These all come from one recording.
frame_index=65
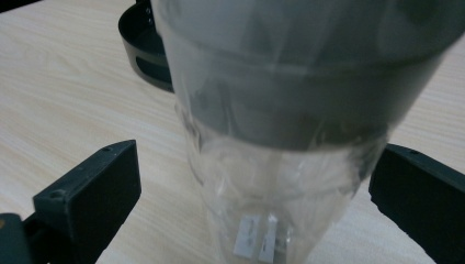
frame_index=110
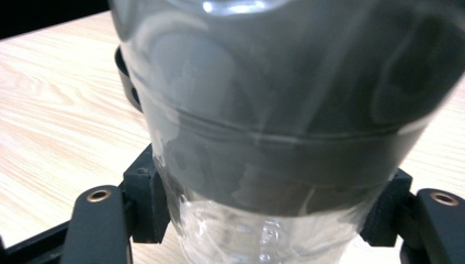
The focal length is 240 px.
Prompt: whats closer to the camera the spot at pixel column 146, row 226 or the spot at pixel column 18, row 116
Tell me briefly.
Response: The spot at pixel column 146, row 226 is closest.

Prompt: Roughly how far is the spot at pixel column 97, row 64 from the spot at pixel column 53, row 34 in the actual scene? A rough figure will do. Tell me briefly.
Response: That's roughly 20 centimetres.

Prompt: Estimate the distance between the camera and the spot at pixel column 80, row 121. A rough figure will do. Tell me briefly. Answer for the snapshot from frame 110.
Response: It's roughly 25 centimetres from the lens.

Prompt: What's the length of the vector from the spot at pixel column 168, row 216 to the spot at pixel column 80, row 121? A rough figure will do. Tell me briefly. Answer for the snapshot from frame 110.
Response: Around 21 centimetres.

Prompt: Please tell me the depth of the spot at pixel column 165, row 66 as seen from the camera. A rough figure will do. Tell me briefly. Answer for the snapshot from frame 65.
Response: Looks like 23 centimetres.

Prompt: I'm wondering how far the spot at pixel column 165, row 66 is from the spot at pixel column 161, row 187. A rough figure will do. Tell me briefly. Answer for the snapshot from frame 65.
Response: My estimate is 12 centimetres.

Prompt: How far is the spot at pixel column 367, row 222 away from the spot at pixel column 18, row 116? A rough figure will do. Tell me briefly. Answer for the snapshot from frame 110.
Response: Best guess: 33 centimetres.

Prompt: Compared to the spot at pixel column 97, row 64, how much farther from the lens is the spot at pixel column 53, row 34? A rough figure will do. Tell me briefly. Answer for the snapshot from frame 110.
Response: Around 10 centimetres, I think.

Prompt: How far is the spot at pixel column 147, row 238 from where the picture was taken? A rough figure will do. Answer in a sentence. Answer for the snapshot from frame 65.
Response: The camera is 14 centimetres from the spot at pixel column 147, row 238.

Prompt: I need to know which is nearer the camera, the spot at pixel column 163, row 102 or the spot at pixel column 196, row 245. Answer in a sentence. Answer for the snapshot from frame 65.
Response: The spot at pixel column 196, row 245 is nearer the lens.

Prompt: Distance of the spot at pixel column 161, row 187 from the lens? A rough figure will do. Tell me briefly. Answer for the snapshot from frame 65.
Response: About 17 centimetres.

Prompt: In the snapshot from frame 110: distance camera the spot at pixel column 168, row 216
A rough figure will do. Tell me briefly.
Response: About 8 centimetres.

